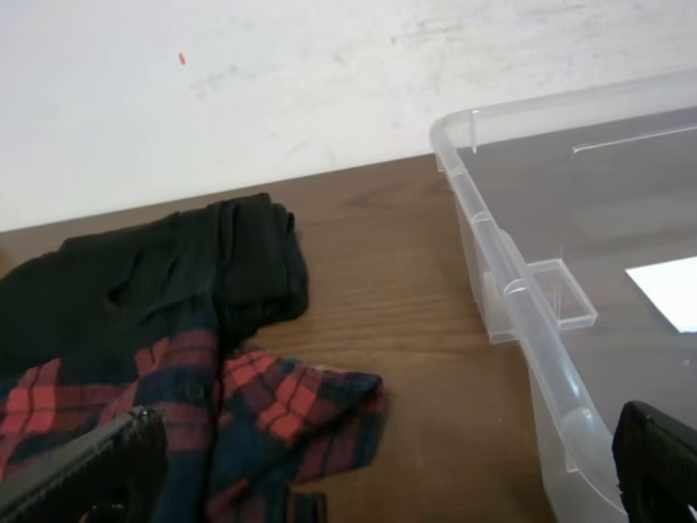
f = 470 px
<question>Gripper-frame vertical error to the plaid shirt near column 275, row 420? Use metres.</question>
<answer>0.111 m down</answer>
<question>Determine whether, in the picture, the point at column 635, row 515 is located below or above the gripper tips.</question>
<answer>Below</answer>
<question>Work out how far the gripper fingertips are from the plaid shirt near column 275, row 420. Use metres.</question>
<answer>~0.168 m</answer>
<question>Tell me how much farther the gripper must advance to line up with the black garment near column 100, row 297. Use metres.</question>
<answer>~0.275 m</answer>
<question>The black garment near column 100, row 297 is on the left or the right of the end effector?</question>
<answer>Left</answer>
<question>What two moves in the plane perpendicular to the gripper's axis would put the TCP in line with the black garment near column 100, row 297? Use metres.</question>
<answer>0.239 m to the left, 0.131 m down</answer>
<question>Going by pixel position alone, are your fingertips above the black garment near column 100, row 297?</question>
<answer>No</answer>
